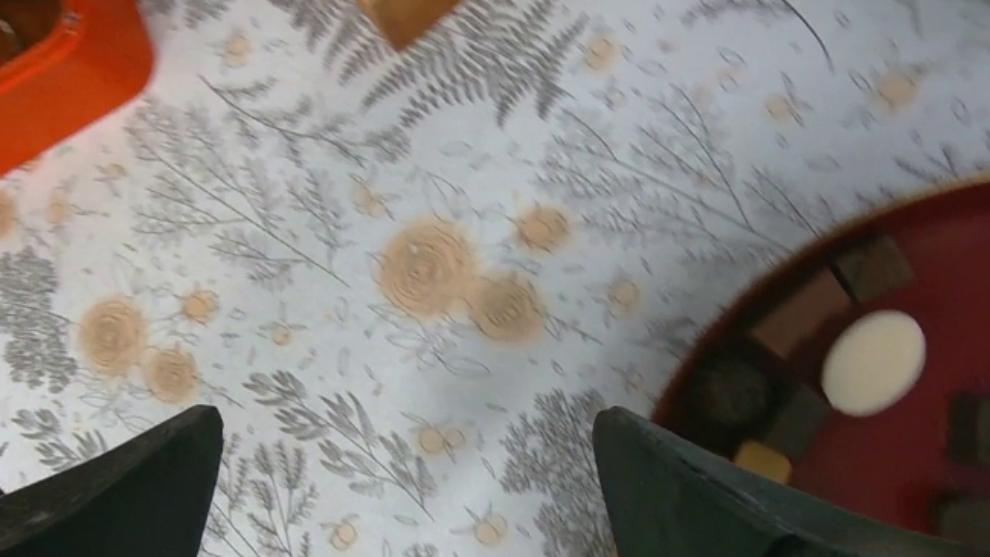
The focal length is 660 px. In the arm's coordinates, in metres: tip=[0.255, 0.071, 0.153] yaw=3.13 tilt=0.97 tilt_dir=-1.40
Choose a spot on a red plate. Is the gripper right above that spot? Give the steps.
Red plate: at (967, 231)
Where the gripper would land: (495, 405)
Offset right in the picture ≈ 0.178 m
Offset up in the picture ≈ 0.065 m
Picture right, in the arm's axes = (cos(yaw), sin(yaw)) = (cos(3.13), sin(3.13)) = (-1.000, 0.012)
Picture up, in the arm's axes = (-sin(yaw), cos(yaw)) = (-0.012, -1.000)
Move = offset right × picture right + offset up × picture up = 0.178 × (-1.000, 0.012) + 0.065 × (-0.012, -1.000) = (-0.179, -0.063) m
Target = tip + move = (0.255, 0.071) + (-0.179, -0.063) = (0.076, 0.008) m
Distance to move = √((-0.179)² + (-0.063)²) = 0.190 m
Lined up (within 0.02 m)? 0.190 ≥ 0.02, so no
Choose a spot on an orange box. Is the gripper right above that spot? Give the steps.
Orange box: at (83, 70)
Where the gripper would land: (495, 405)
Offset right in the picture ≈ -0.188 m
Offset up in the picture ≈ 0.158 m
Picture right, in the arm's axes = (cos(yaw), sin(yaw)) = (cos(3.13), sin(3.13)) = (-1.000, 0.012)
Picture up, in the arm's axes = (-sin(yaw), cos(yaw)) = (-0.012, -1.000)
Move = offset right × picture right + offset up × picture up = -0.188 × (-1.000, 0.012) + 0.158 × (-0.012, -1.000) = (0.186, -0.160) m
Target = tip + move = (0.255, 0.071) + (0.186, -0.160) = (0.441, -0.089) m
Distance to move = √(0.186² + (-0.160)²) = 0.245 m
Lined up (within 0.02 m)? 0.245 ≥ 0.02, so no
